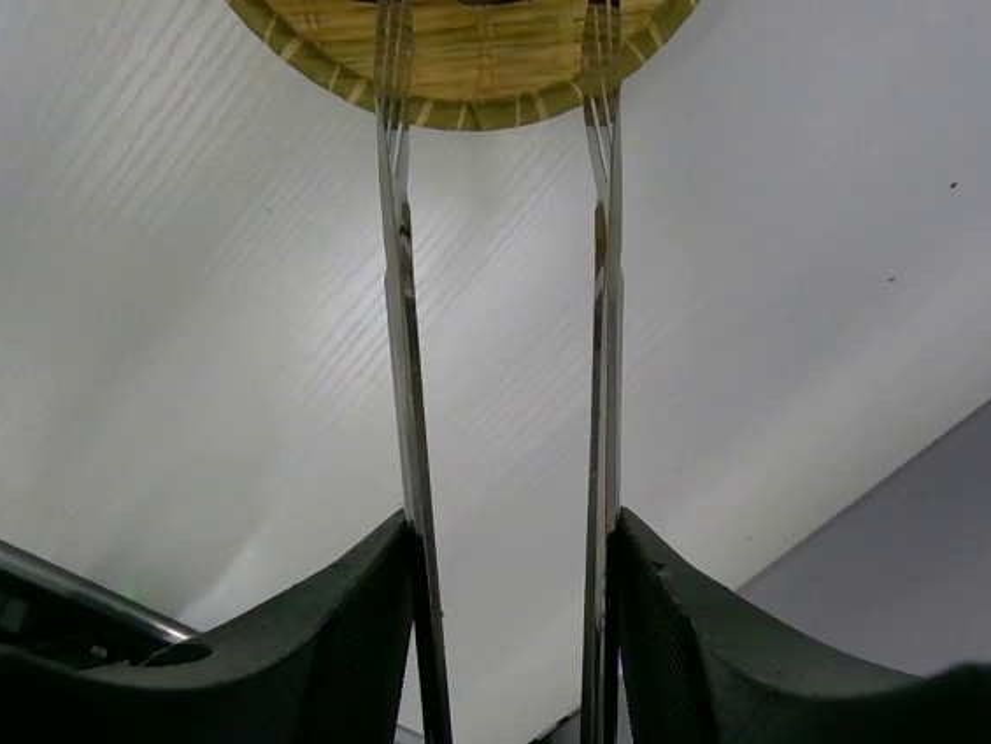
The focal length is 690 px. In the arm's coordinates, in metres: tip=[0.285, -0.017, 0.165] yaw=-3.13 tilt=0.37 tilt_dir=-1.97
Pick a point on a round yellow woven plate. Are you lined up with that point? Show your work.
Round yellow woven plate: at (495, 65)
Spot straight below the gripper: (458, 288)
Error right in the picture: about 0.014 m
Error up in the picture: about 0.082 m
Picture right, in the arm's axes = (cos(yaw), sin(yaw)) = (cos(-3.13), sin(-3.13)) = (-1.000, -0.012)
Picture up, in the arm's axes = (-sin(yaw), cos(yaw)) = (0.012, -1.000)
Move = error right * picture right + error up * picture up = 0.014 * (-1.000, -0.012) + 0.082 * (0.012, -1.000) = (-0.013, -0.082) m
Target = tip + move = (0.285, -0.017) + (-0.013, -0.082) = (0.272, -0.099) m
Length of the move = sqrt((-0.013)^2 + (-0.082)^2) = 0.083 m
Lined up (within 0.02 m)? 0.083 >= 0.02, so no
